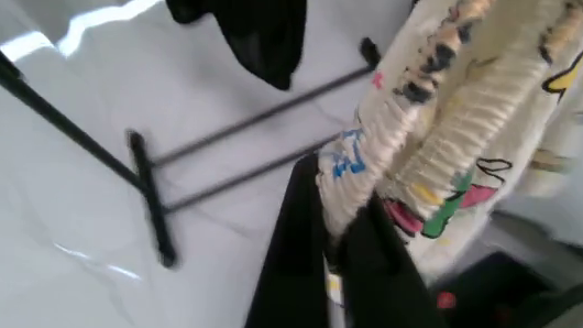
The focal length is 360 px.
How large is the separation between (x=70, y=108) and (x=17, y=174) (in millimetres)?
241

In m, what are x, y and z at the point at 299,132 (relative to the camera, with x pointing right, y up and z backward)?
(0.022, 0.084, -0.976)

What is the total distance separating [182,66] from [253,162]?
1.382ft

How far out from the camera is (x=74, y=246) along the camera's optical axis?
89.4 cm

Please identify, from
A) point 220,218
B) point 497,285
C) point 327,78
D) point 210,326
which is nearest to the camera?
point 497,285

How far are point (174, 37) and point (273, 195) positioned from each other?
25.89 inches

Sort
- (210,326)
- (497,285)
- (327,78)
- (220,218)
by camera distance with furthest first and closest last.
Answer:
(327,78), (220,218), (210,326), (497,285)

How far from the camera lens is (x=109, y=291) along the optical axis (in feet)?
2.733

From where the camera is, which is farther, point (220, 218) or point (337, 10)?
point (337, 10)

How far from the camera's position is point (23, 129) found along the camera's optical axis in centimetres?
107.7

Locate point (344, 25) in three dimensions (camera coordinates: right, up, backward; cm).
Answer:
(16.7, 43.0, -112.7)

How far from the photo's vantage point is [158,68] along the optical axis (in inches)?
44.51

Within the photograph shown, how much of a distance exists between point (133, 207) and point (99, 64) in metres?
0.538

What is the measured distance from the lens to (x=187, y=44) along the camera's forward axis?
1.161 meters

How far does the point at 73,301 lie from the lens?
830mm

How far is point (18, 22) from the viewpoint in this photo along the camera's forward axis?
1125 millimetres

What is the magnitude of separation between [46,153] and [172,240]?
0.494 metres

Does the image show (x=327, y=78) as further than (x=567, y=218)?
Yes

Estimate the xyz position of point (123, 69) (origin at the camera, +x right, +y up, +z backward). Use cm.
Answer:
(-53.2, 29.8, -114.3)

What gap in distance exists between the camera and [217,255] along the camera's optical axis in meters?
0.847

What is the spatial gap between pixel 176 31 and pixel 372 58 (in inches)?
25.42

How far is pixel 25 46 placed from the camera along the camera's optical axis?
1195 mm

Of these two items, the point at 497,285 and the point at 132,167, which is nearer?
the point at 497,285
